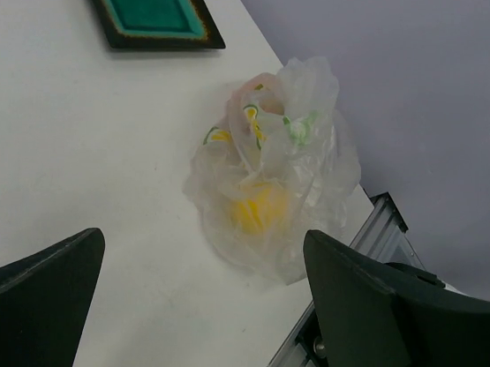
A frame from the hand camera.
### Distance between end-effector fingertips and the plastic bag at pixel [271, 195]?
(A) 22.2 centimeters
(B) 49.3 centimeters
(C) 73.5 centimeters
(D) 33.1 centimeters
(D) 33.1 centimeters

